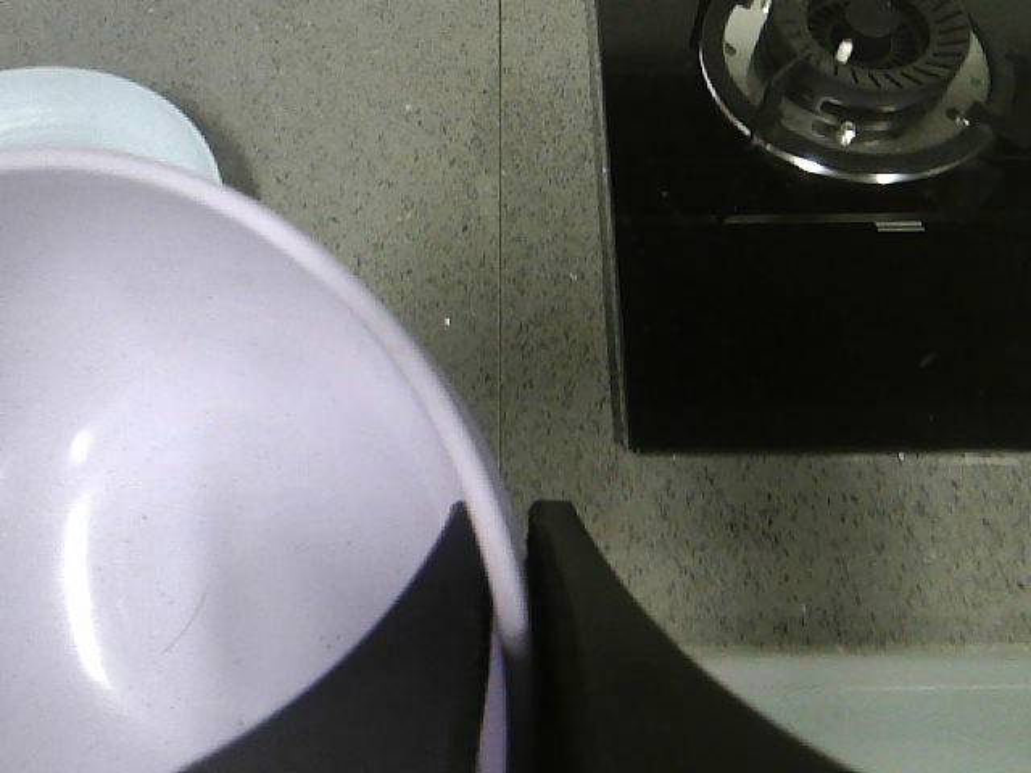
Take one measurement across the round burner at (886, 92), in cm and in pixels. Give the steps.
Physical span ≈ 16.8 cm
Edges: (709, 92), (1006, 92)
Apparent span = 1006 - 709 = 297 px
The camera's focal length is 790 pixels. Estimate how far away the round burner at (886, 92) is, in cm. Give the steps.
Distance = focal length × physical span / apparent span = 790 × 16.8 / 297 = 44.7 cm
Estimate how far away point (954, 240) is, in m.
0.420
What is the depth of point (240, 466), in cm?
14.6
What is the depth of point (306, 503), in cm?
14.2
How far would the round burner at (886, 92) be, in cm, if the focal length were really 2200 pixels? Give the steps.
Distance = focal length × physical span / apparent span = 2200 × 16.8 / 297 = 124.4 cm
